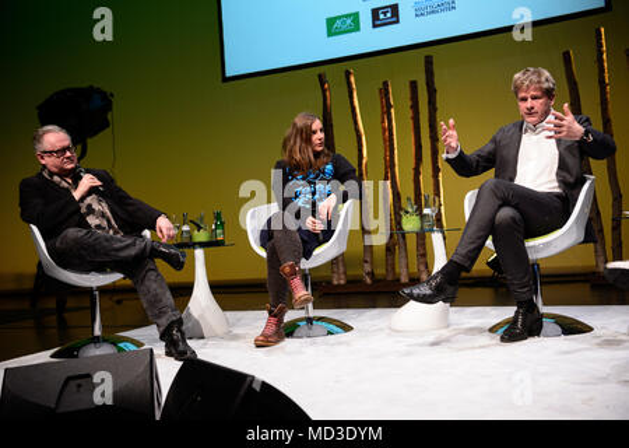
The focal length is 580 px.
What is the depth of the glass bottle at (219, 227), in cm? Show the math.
Opposite edges: (218, 210), (218, 240)
True span ≈ 18.3 cm
Span in pixels = 240 - 210 = 30 px
Distance = focal length * true span / span in pixels = 580 * 18.3 / 30 = 353.8 cm
